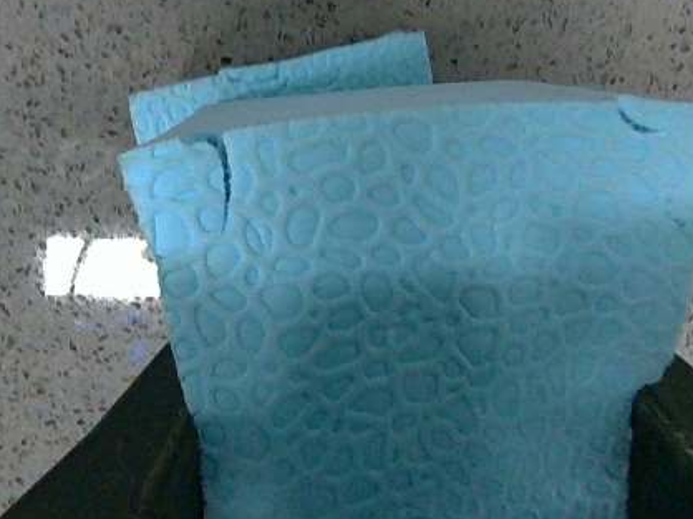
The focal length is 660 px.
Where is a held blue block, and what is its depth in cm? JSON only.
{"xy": [423, 332], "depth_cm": 6.7}
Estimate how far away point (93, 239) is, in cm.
18.2
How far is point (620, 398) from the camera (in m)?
0.077
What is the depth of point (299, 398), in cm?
6.8
